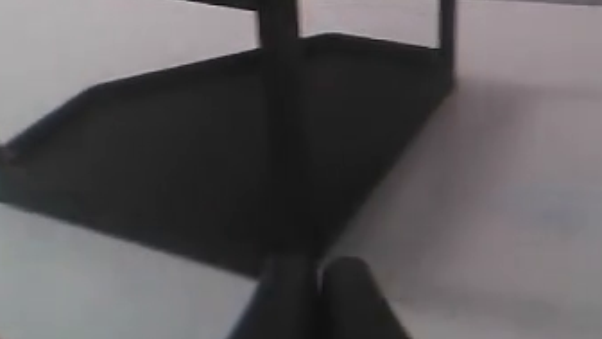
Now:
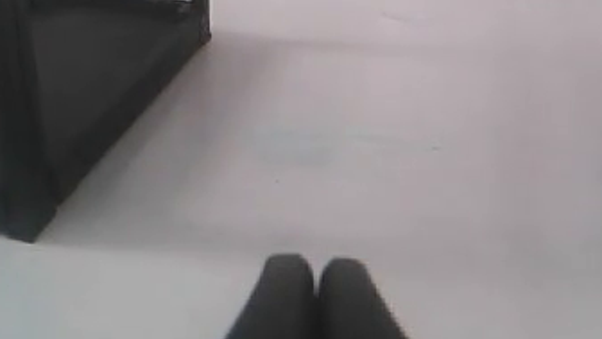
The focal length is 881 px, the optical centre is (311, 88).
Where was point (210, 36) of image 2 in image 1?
[457, 83]
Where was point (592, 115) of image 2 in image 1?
out of view
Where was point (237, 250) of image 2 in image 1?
[491, 317]
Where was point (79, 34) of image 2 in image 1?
[335, 81]
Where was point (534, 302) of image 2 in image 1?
out of view
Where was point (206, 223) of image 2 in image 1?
[460, 285]
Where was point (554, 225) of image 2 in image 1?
out of view
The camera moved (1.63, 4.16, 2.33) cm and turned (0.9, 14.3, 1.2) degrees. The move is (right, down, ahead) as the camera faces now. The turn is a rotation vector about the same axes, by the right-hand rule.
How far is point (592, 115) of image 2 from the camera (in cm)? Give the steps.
Match in image 1: out of view, so can't triangulate
Depth by eye ~ 54.5 cm
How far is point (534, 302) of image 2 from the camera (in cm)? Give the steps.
Match in image 1: out of view, so can't triangulate
Depth by eye ~ 39.5 cm
